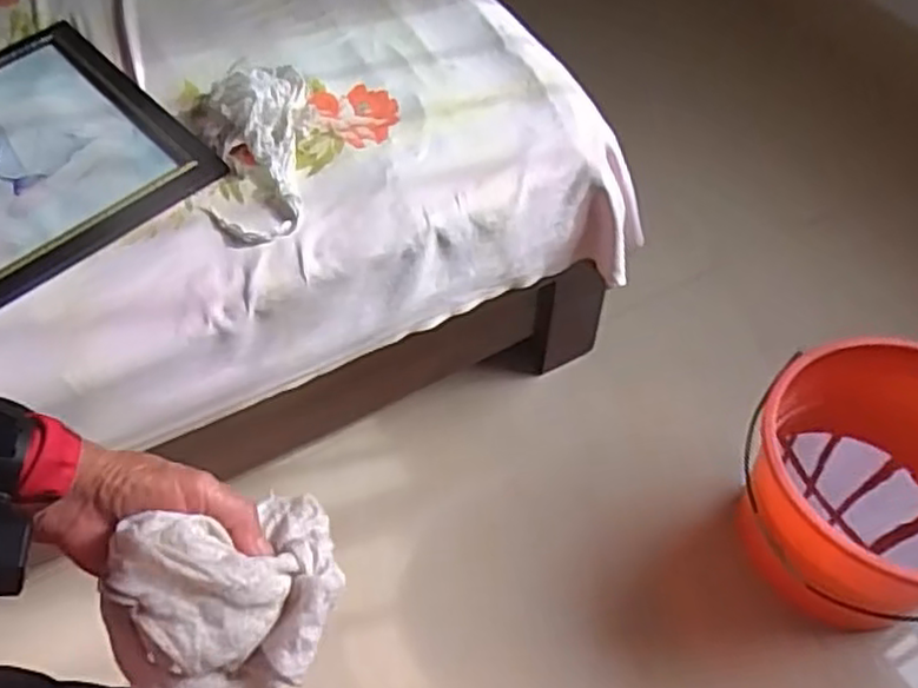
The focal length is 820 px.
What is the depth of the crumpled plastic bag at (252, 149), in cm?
102.5
